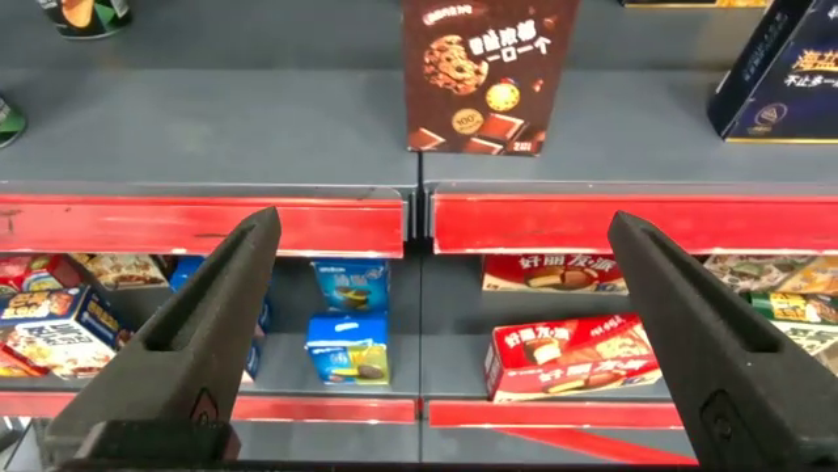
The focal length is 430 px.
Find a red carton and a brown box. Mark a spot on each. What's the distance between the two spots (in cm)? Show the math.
Red carton: pixel (574, 355), depth ~ 50.3 cm
Brown box: pixel (487, 45), depth ~ 24.7 cm
Offset across the image ~ 29.0 cm
Depth offset = 50.3 - 24.7 = 25.6 cm
Straight-line distance = sqrt(offset across the image**2 + depth offset**2) = sqrt(29.0**2 + 25.6**2) = 38.7 cm
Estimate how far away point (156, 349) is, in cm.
7.7
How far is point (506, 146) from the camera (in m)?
0.295
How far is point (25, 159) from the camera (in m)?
0.295
